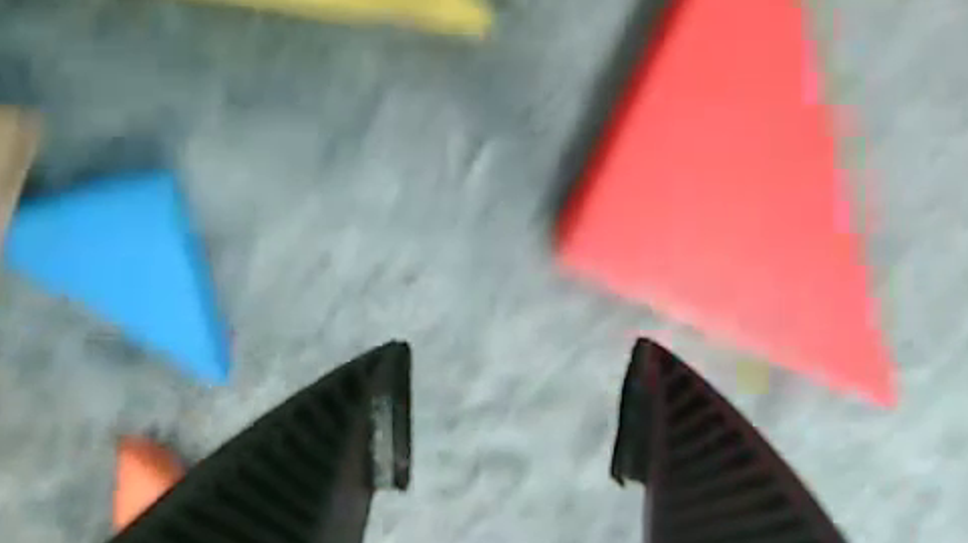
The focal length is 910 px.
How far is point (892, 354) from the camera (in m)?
0.169
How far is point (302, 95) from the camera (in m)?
0.150
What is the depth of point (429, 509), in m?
0.168
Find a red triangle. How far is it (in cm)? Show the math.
Location: (729, 171)
Endpoints: (559, 180), (836, 118)
Span in the image = √((836 - 559)² + (180 - 118)²) = 284 px
Physical span ≈ 4.8 cm
Distance from the camera = focal length × physical span / span in the image = 910 × 4.8 / 284 = 15.4 cm
